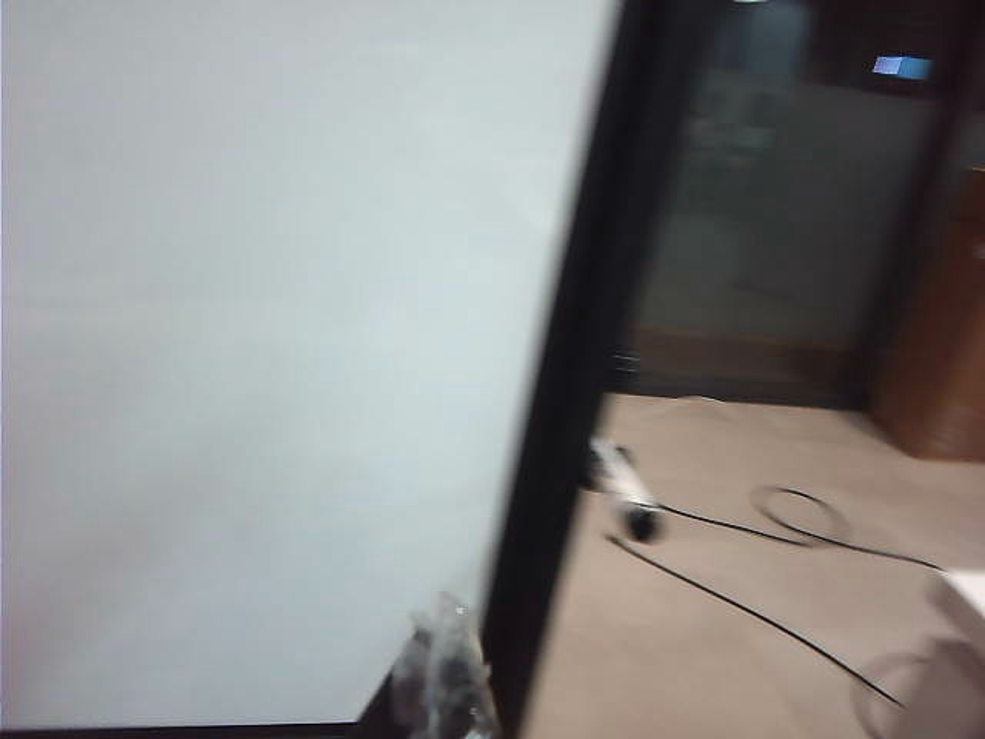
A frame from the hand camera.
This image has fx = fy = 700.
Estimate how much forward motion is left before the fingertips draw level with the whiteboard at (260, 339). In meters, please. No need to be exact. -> Estimated 0.19 m.
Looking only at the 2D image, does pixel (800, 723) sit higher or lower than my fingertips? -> In the 2D image, pixel (800, 723) appears lower than the fingertips.
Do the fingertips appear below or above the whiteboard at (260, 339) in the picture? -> The fingertips appear below the whiteboard at (260, 339) in the picture.
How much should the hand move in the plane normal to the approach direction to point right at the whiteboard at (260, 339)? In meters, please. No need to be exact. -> You'd move 0.09 m to the left and 0.06 m down.
